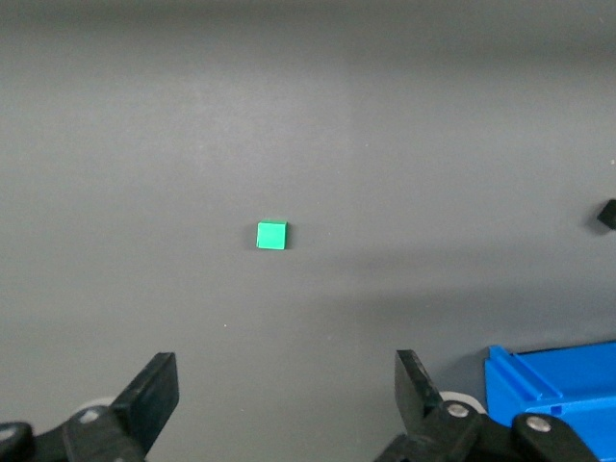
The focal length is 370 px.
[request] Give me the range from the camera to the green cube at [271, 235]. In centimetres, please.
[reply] about 53.3 cm
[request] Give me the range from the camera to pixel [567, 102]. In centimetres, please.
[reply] about 51.6 cm
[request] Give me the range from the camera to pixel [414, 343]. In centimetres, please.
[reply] about 56.9 cm
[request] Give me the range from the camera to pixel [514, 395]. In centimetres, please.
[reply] about 47.8 cm
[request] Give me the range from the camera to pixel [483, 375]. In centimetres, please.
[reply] about 57.7 cm
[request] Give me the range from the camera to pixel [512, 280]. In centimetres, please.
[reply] about 55.5 cm
